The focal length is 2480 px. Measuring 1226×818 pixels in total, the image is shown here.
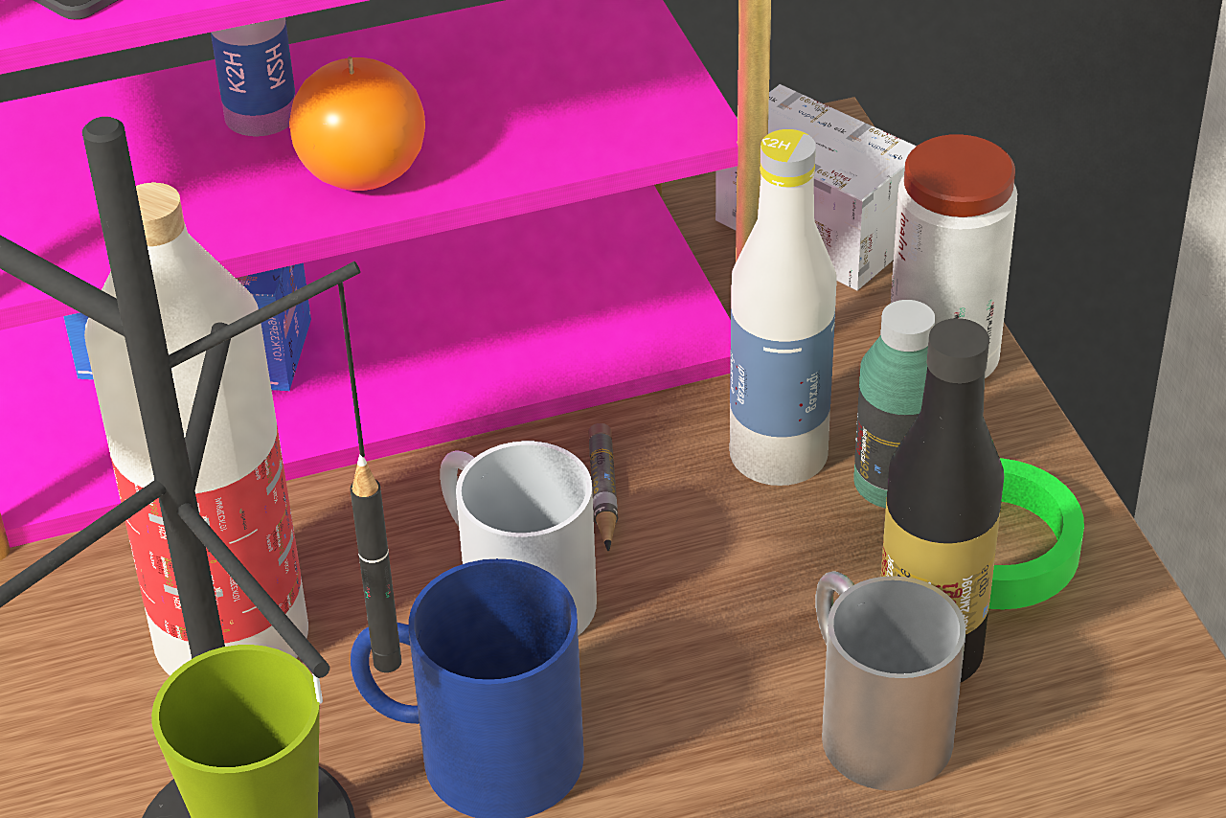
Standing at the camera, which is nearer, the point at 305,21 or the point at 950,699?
the point at 950,699

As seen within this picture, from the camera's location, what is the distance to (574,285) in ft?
5.272

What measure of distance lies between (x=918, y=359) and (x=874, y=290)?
0.220 meters

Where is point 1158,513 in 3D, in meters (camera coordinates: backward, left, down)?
(-2.157, -0.475, 0.091)

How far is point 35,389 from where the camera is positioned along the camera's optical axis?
1.546m

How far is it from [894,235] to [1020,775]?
1.422ft

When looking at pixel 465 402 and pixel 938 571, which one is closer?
pixel 938 571

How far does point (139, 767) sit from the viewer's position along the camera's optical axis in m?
1.341

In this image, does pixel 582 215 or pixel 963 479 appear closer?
pixel 963 479

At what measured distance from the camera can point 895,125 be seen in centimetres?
276.7

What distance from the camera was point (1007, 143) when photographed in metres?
2.739

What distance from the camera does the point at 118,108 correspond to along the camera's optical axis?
148.5cm

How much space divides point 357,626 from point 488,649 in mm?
107

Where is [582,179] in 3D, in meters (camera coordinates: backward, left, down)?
(-1.423, 0.017, -0.132)

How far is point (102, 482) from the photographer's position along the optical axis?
1.483 meters

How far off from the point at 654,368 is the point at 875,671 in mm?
346

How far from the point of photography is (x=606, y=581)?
4.703 ft
